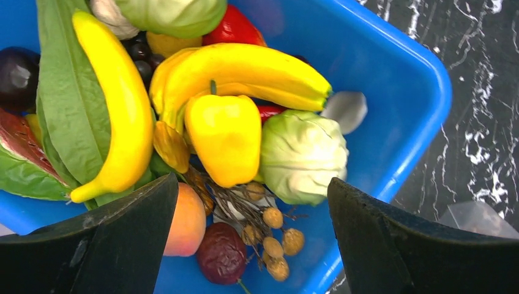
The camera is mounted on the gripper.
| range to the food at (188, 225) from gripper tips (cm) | 12.8 |
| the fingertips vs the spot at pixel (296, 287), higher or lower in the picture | higher |
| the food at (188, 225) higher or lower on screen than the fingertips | lower |
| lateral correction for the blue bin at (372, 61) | right |
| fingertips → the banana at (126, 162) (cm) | 12.5 |
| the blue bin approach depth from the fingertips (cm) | 13.0 |
